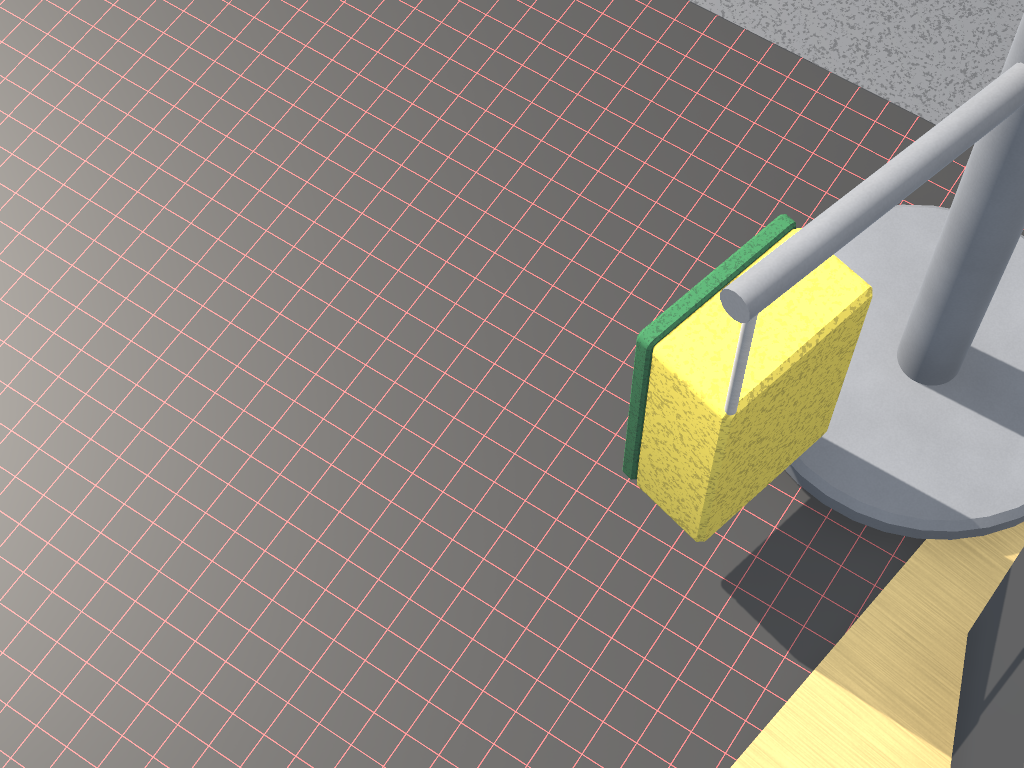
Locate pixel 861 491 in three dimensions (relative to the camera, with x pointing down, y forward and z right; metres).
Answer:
(0.039, 0.653, 0.127)

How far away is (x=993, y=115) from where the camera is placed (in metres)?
0.496

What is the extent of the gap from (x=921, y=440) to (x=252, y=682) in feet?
0.848

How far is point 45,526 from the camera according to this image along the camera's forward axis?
0.668 meters

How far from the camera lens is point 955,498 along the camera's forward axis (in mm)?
651

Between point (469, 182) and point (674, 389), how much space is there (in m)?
0.220

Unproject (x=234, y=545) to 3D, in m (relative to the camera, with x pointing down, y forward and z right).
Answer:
(0.060, 0.664, -0.102)

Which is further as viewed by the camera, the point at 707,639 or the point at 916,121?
the point at 916,121

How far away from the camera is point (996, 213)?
0.566m

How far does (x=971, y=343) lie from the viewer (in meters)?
0.654

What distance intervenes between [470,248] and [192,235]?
11.2 cm

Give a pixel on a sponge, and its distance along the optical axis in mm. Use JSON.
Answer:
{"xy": [776, 393], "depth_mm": 545}

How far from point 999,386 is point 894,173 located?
0.214 m

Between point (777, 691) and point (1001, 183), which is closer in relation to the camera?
point (1001, 183)

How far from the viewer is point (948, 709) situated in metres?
0.630

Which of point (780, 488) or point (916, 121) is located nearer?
point (780, 488)

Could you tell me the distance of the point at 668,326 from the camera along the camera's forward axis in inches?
21.27

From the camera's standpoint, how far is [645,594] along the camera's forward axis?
65.3cm
